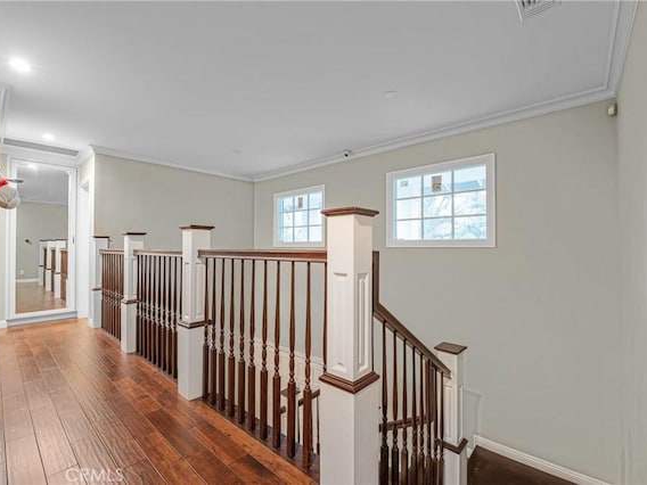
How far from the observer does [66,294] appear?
15.8 feet

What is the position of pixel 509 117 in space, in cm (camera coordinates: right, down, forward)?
(180, -120, 300)

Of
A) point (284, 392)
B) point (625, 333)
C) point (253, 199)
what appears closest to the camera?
point (625, 333)

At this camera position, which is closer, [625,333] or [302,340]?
[625,333]

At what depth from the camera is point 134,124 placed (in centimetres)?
350

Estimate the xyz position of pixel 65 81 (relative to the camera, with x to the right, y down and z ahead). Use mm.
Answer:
(-2045, -1282, 2604)

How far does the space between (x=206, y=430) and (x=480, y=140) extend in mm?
3412

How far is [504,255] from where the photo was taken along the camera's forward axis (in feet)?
9.98

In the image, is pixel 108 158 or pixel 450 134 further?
pixel 108 158

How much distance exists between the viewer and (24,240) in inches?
200

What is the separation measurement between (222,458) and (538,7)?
9.42ft

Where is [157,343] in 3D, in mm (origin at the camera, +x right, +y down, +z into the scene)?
(-1354, 828, 2662)

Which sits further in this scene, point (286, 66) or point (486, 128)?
point (486, 128)

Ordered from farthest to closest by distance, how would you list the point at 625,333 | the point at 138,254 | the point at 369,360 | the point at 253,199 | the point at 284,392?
the point at 253,199 → the point at 284,392 → the point at 138,254 → the point at 625,333 → the point at 369,360

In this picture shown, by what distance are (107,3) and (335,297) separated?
6.63 feet

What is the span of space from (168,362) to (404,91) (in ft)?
9.53

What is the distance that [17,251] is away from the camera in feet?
15.9

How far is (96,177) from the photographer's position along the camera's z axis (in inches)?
169

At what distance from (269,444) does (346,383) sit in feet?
2.39

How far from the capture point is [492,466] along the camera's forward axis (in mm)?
2856

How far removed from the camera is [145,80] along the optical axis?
8.42 ft

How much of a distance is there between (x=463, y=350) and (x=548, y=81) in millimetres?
2194

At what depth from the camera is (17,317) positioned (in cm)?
418
